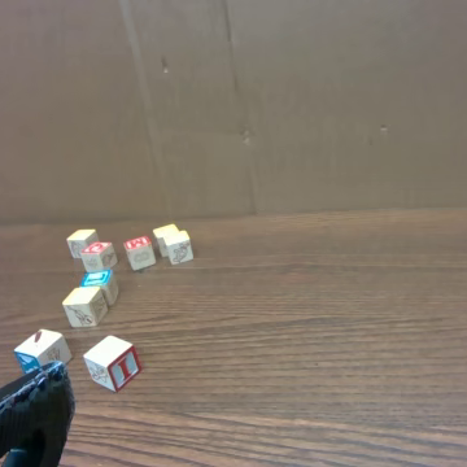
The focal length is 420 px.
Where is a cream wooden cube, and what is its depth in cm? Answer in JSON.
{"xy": [84, 306], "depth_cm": 42.9}
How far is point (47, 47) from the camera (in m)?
0.603
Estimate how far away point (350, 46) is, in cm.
52.7
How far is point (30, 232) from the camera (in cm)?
71.3
